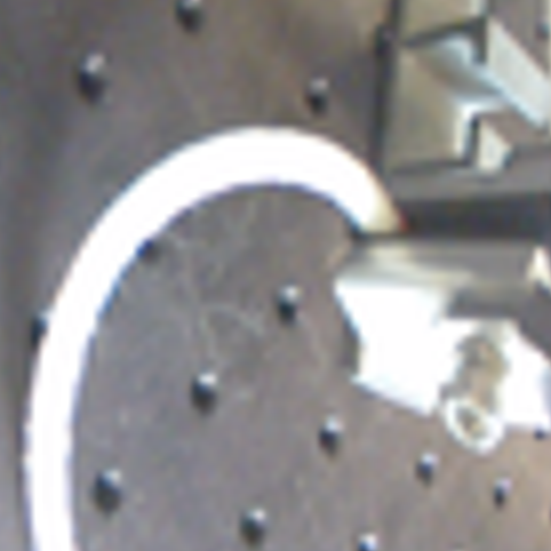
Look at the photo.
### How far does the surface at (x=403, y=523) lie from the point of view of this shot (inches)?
7.7 inches.

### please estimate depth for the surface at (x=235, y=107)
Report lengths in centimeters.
16.3 centimeters.

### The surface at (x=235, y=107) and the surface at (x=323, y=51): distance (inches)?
1.1 inches.

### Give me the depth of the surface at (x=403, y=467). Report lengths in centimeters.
19.5 centimeters.

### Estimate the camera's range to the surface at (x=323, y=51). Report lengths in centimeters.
17.9 centimeters.

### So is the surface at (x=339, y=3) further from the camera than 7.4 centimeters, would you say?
Yes.

